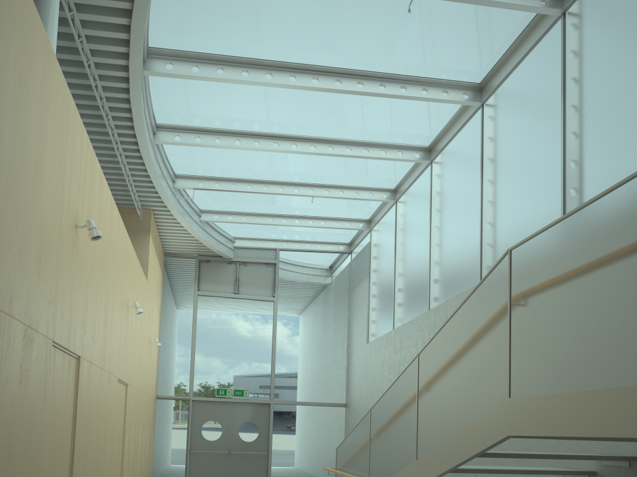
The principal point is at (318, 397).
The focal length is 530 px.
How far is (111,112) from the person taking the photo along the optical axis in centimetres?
677

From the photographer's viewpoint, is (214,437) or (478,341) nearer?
(478,341)

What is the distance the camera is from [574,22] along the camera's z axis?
5.45 metres

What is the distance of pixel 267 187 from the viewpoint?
10105mm

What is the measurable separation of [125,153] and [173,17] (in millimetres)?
2469

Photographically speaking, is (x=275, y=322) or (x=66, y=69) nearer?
(x=66, y=69)

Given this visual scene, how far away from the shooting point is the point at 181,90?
7.15 m

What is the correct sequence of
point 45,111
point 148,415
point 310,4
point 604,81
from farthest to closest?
point 148,415, point 310,4, point 604,81, point 45,111

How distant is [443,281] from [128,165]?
524cm

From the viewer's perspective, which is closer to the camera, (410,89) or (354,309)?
(410,89)

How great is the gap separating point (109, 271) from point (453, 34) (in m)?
4.93

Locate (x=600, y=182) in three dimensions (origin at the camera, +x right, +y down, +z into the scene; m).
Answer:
(2.65, -2.01, 4.96)

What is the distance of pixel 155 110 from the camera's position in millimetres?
7595

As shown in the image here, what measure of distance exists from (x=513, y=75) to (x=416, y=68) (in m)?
1.21

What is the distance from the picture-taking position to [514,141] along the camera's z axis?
646cm

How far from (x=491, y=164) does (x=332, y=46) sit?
2.48m

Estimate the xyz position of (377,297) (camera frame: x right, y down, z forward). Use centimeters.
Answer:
(130, -215, 1153)

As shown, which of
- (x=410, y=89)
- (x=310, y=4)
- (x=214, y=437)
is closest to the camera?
(x=310, y=4)

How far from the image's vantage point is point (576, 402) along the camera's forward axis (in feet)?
9.19

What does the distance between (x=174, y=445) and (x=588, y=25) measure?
10.9 meters

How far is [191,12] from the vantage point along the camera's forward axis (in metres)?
5.74

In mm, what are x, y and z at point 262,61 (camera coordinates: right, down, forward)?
(-700, -4175, 6570)

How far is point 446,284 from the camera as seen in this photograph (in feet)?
26.7
